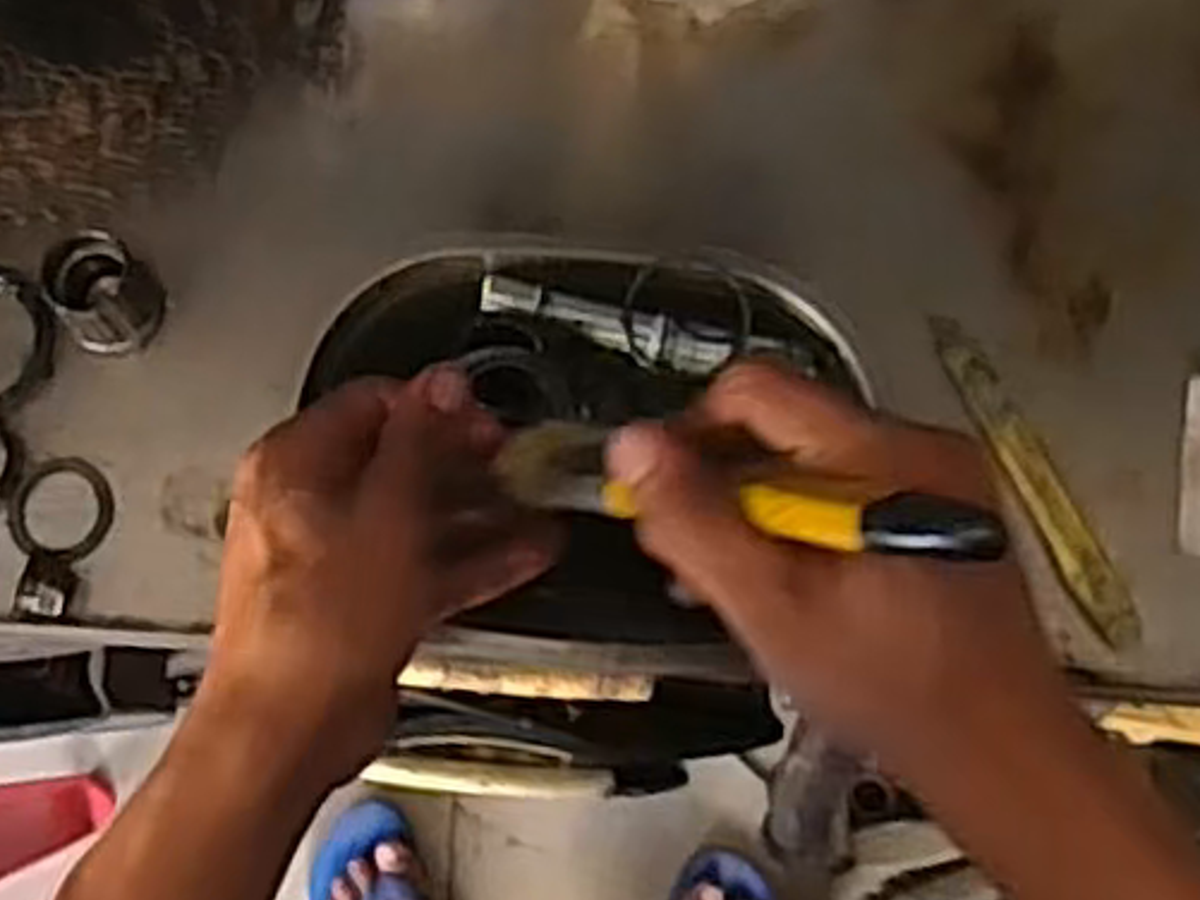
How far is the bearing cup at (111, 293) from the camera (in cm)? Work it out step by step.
Edges: (102, 230), (102, 356)
Actual span parallel to the image plane ≈ 4.8 cm
Apparent span = 356 − 230 = 126 px
Focal length ≈ 1530 px
Depth = focal length × actual span ÷ apparent span = 1530 × 4.8 ÷ 126 = 58.3 cm
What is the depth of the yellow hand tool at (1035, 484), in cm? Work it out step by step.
Edges: (942, 316), (1126, 650)
Actual span parallel to the image plane ≈ 14.3 cm
Apparent span = √((1126 − 942)² + (650 − 316)²) = 381 px
Depth = focal length × actual span ÷ apparent span = 1530 × 14.3 ÷ 381 = 57.4 cm
